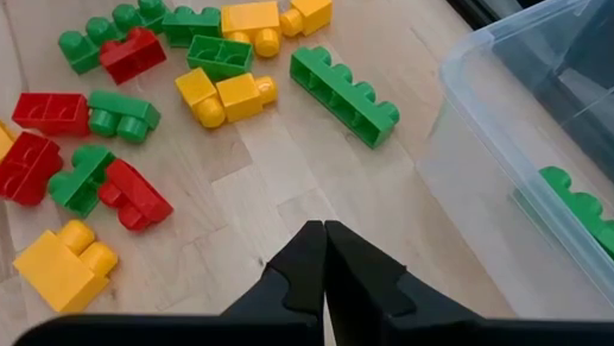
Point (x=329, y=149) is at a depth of 38.8 centimeters.
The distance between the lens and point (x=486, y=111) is 24.2 centimeters.
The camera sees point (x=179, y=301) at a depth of 32.6 centimeters.
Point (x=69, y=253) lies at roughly 31.1 centimeters from the camera.
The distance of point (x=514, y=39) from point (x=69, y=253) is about 38.0 centimeters.
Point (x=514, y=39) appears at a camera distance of 26.9 centimeters.
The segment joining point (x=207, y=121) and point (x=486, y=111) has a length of 25.0 centimeters.
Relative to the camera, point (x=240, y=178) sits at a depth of 37.2 centimeters.
